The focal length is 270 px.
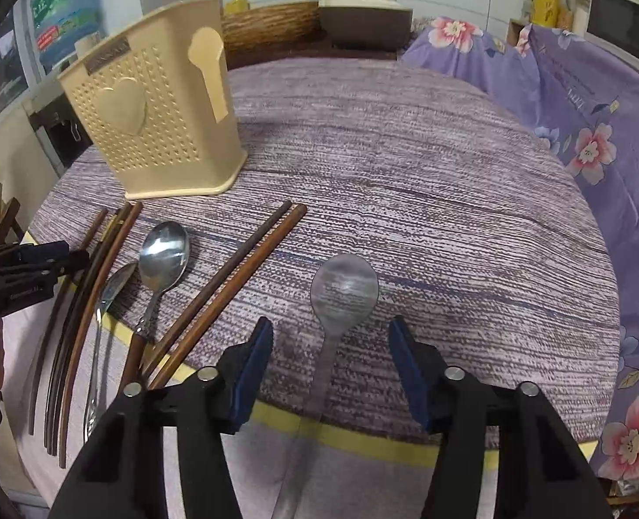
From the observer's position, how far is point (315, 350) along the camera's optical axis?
0.427 feet

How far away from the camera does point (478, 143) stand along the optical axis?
22.4 cm

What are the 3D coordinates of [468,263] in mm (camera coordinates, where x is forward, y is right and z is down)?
(148, 92, 3)

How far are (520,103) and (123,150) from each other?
829 millimetres

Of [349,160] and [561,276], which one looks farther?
[349,160]

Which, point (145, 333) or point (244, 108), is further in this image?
point (244, 108)

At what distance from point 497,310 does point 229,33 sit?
2.828ft

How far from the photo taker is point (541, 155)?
0.698 ft

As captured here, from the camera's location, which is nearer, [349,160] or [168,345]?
[168,345]

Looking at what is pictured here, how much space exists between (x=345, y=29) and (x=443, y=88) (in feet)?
1.162

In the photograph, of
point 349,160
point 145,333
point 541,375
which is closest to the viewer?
point 541,375

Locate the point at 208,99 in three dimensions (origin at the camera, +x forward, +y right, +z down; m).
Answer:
(0.151, -0.078, -0.110)

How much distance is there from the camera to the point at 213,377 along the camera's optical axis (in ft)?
0.248

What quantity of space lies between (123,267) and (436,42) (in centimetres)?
73.1

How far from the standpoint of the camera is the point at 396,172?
201 millimetres

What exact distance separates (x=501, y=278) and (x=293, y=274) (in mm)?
129

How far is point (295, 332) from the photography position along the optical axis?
137 mm

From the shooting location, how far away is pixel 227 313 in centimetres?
14.6

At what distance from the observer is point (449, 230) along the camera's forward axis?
0.165 metres

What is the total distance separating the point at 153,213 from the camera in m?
0.202

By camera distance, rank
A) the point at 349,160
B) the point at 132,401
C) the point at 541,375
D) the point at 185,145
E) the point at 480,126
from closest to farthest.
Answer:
the point at 132,401 < the point at 541,375 < the point at 185,145 < the point at 349,160 < the point at 480,126

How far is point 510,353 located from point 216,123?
24.2 cm

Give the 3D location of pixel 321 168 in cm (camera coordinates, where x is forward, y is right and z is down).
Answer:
(21.1, 0.1, -7.4)
